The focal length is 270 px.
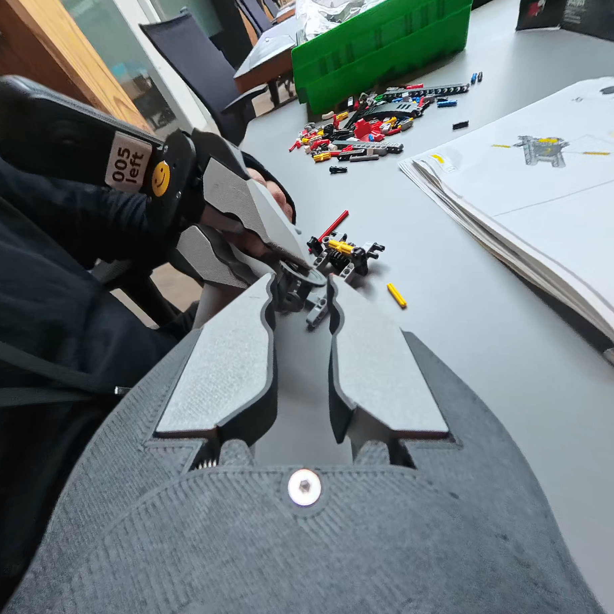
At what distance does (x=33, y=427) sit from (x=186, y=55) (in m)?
1.626

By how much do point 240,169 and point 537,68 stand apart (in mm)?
407

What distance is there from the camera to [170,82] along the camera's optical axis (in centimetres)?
371.3

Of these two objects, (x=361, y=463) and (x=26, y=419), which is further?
(x=26, y=419)

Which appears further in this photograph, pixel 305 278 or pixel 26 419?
pixel 26 419

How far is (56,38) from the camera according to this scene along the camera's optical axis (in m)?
0.609

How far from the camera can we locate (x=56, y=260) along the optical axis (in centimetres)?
27.3

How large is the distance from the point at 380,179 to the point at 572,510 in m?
0.296

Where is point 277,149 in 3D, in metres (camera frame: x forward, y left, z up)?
(0.473, 0.054, 0.279)

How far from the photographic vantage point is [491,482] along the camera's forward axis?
0.056 m

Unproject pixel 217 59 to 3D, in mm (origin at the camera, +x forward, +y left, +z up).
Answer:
(1364, 465, 1283)

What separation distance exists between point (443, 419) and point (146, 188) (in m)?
0.248

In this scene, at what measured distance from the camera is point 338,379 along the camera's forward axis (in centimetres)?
7.7

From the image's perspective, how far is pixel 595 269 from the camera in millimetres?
146

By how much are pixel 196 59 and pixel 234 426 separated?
5.721ft

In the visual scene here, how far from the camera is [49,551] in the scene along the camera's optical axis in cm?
4.5

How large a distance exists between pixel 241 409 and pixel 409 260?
19.0 centimetres

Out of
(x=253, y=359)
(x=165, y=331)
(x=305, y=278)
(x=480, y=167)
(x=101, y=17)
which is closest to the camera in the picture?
(x=253, y=359)

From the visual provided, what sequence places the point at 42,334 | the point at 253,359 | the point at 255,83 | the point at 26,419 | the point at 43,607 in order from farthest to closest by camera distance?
1. the point at 255,83
2. the point at 42,334
3. the point at 26,419
4. the point at 253,359
5. the point at 43,607

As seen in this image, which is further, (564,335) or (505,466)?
(564,335)

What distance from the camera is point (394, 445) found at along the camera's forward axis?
64 mm

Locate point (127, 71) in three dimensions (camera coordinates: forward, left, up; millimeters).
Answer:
(3338, 2294, 2994)

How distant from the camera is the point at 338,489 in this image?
0.050 metres
